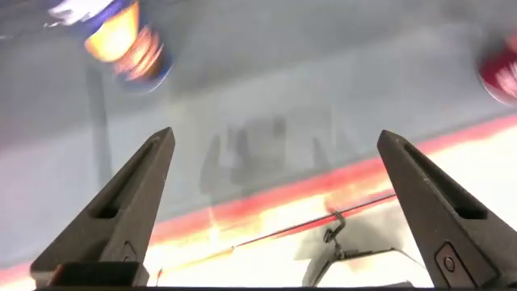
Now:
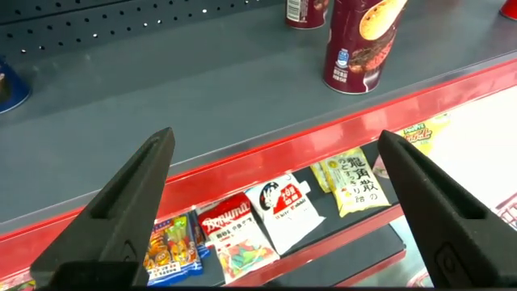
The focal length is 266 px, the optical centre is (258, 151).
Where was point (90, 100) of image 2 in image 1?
[232, 78]
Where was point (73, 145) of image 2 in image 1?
[237, 137]
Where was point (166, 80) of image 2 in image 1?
[306, 58]
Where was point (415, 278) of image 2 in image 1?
hidden
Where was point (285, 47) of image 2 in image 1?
[434, 18]
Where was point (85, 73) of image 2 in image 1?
[212, 36]
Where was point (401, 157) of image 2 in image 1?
on the gripper
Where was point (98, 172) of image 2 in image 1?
[272, 171]
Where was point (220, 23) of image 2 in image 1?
out of view
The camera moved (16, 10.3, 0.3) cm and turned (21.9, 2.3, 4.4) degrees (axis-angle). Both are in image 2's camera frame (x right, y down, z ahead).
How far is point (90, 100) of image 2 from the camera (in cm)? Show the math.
In image 1: (232, 78)
Lens distortion: small
With the camera's turn undone = (232, 78) rotated by (-21.9, -2.3, -4.4) degrees = (220, 184)
Parallax in x = 220 - 90 = 130 px
Pixels from centre = 220 - 258 = -38 px
Depth = (focal length * move right - pixels from centre * move ahead) / parallax = (266 * 16 - (-38) * 0.3) / 130 = (4256 - (-11.4)) / 130 = 4267.4 / 130 = 32.8 cm
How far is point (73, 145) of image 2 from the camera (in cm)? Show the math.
In image 1: (237, 137)
Lens distortion: small
With the camera's turn undone = (237, 137) rotated by (-21.9, -2.3, -4.4) degrees = (228, 244)
Parallax in x = 228 - 73 = 155 px
Pixels from centre = 228 - 258 = -30 px
Depth = (focal length * move right - pixels from centre * move ahead) / parallax = (266 * 16 - (-30) * 0.3) / 155 = (4256 - (-9)) / 155 = 4265 / 155 = 27.5 cm
